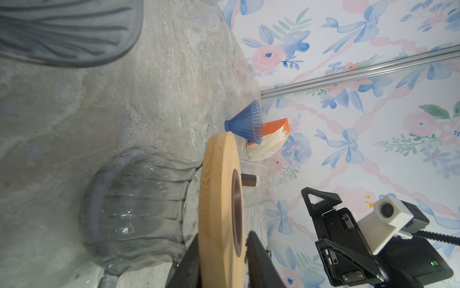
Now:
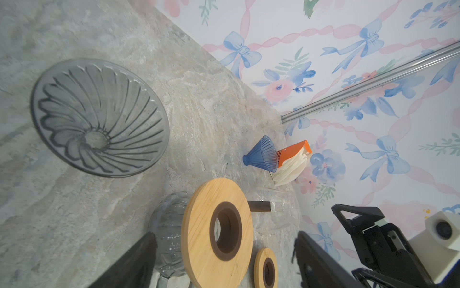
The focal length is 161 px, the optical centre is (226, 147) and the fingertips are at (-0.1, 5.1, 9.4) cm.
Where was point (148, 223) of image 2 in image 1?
[86, 189]
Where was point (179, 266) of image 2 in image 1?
[140, 259]
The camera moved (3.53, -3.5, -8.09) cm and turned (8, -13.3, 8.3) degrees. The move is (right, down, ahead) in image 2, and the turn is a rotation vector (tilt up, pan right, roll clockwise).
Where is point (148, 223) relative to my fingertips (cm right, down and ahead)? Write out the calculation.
In image 1: (86, 189)
Lens distortion: small
Corrected for the turn = (86, 189) rotated by (-8, 13.3, -8.3) degrees = (144, 221)
Parallax in x = 144 - 148 = -4 px, too small to triangulate
Depth by eye ≈ 22.1 cm
Right of the camera ≈ -10.7 cm
Down from the camera ≈ 9.8 cm
Offset = (right, down, depth) - fingertips = (-10.7, 9.8, 22.1) - (-0.1, 5.1, 9.4) = (-10.6, 4.7, 12.7) cm
Would the fingertips close on that exact spot? no
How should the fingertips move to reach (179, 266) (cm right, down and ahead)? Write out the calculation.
In image 1: (140, 259)
Lens distortion: small, but non-square pixels can throw off triangulation
Depth by eye ≈ 20.0 cm
Right of the camera ≈ -5.8 cm
Down from the camera ≈ 13.8 cm
Offset = (right, down, depth) - fingertips = (-5.8, 13.8, 20.0) - (-0.1, 5.1, 9.4) = (-5.7, 8.7, 10.6) cm
Would the fingertips close on that exact spot? no
